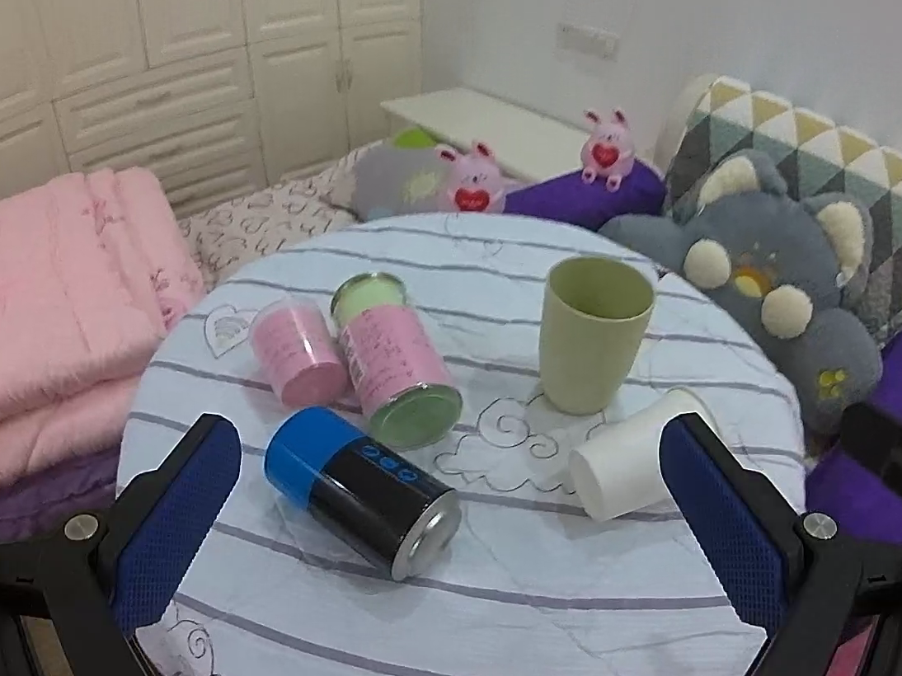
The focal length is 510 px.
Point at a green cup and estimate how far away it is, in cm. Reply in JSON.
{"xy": [594, 333], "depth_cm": 31.1}
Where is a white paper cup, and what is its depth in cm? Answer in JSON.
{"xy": [631, 455], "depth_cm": 27.2}
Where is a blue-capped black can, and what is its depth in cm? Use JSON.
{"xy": [363, 492], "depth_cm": 25.2}
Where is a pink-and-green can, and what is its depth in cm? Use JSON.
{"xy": [396, 368], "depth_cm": 32.4}
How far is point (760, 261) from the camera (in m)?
0.774
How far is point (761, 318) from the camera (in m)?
0.756
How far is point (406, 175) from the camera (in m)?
1.352
